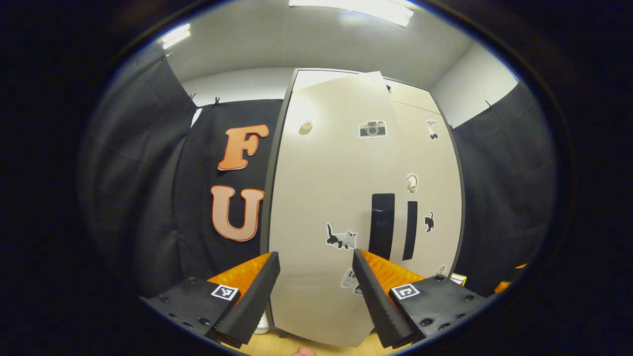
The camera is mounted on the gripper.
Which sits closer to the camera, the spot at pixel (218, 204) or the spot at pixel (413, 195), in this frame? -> The spot at pixel (413, 195)
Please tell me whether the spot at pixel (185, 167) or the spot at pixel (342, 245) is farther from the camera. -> The spot at pixel (185, 167)
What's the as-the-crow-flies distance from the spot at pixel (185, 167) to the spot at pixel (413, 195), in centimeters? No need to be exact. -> 108 cm
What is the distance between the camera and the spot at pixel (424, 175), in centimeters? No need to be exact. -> 31 cm
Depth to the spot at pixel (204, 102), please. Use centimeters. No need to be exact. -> 90 cm
